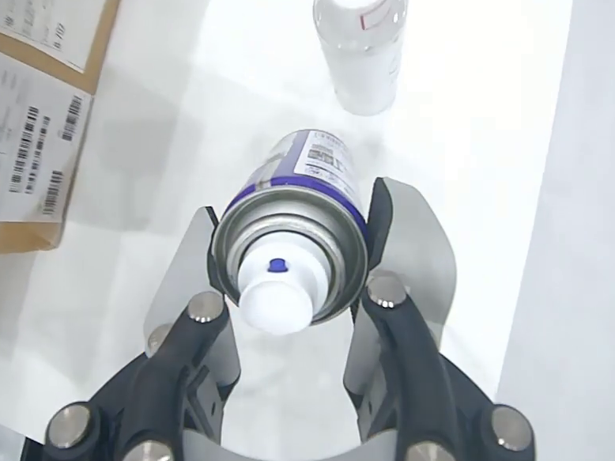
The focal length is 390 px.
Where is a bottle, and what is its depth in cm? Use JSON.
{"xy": [359, 11], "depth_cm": 13.6}
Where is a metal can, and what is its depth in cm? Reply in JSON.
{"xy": [299, 200], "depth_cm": 9.6}
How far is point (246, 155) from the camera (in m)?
0.27
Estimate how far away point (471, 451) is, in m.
0.07
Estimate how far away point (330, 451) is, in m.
0.26
